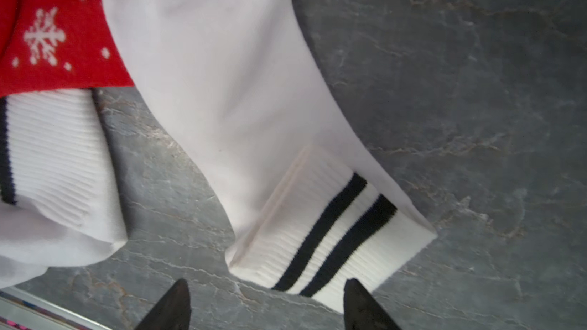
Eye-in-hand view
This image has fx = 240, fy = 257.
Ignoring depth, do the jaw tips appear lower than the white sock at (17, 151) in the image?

yes

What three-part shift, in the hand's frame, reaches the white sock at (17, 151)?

5.2 in left, 1.4 in up and 2.0 in forward

